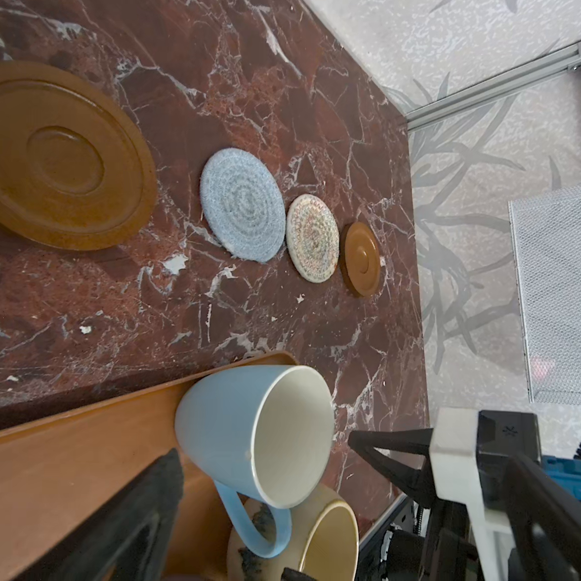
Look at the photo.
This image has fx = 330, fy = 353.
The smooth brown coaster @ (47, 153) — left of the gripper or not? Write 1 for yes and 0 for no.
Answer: 1
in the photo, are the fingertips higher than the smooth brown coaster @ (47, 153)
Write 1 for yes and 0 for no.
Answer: 0.
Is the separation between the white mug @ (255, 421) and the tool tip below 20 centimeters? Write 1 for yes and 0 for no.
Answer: 1
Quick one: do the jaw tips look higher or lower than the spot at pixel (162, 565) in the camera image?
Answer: The jaw tips are higher in the camera image.
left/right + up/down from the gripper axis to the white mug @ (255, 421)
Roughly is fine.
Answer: Move 2 inches left and 3 inches down.
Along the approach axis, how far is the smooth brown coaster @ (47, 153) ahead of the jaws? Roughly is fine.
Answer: About 6 inches, forward only.
